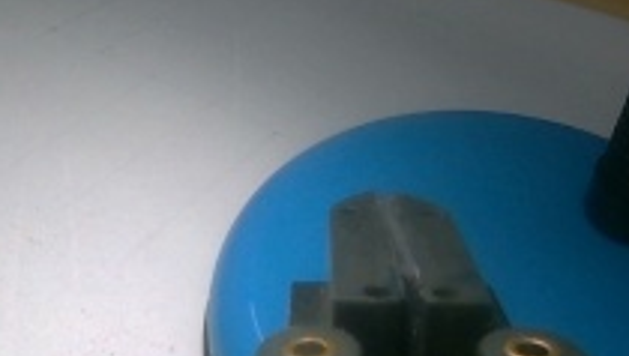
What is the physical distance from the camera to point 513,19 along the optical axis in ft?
0.96

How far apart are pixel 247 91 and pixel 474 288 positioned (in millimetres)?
184

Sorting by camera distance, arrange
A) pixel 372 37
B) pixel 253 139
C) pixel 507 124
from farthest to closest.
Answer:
1. pixel 372 37
2. pixel 253 139
3. pixel 507 124

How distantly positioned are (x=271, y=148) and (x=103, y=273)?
7.2 cm

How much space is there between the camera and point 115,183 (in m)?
0.21

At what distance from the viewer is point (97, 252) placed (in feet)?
0.62

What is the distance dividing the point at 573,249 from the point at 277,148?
0.350ft

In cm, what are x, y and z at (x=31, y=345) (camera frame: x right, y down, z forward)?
(-7.2, 4.3, 16.5)

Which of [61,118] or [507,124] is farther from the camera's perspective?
[61,118]

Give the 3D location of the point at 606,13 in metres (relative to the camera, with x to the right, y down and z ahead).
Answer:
(0.146, -0.082, 0.328)

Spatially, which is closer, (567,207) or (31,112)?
(567,207)

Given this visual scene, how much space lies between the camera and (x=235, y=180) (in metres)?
0.21

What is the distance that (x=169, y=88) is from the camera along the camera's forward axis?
25.3 cm

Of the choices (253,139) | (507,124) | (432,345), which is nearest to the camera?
(432,345)

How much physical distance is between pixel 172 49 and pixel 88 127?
57mm

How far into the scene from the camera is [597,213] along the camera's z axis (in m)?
0.16

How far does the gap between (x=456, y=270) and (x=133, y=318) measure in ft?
0.38

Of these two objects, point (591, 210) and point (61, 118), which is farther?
point (61, 118)

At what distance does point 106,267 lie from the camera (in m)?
0.18

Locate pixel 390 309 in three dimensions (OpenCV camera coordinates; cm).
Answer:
(0.9, 1.6, 7.8)

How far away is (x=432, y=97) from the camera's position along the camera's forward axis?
0.25 m

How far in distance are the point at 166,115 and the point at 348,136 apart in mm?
82

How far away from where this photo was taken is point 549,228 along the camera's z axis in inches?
6.27
